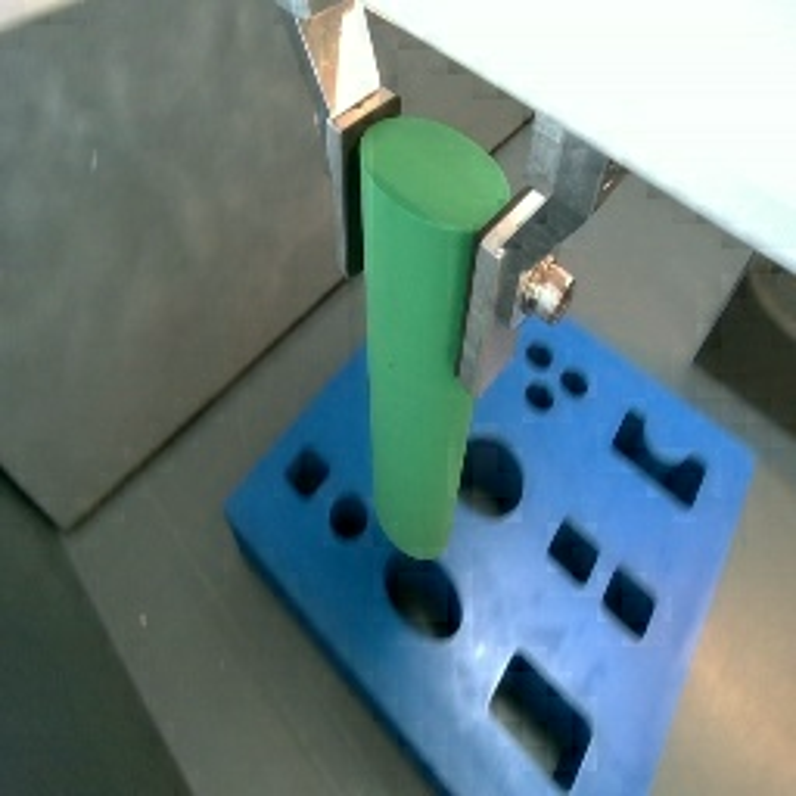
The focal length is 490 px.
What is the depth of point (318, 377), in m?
0.38
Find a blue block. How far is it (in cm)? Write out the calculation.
Pixel: (551, 645)
Endpoints: (376, 711), (663, 392)
Span in the image = sqrt((663 - 376)^2 + (711 - 392)^2) = 429 px
Real span: about 23.0 cm
Distance from the camera = focal length * real span / span in the image = 490 * 23.0 / 429 = 26.3 cm
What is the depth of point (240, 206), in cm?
36.3
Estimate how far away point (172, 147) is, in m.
0.33
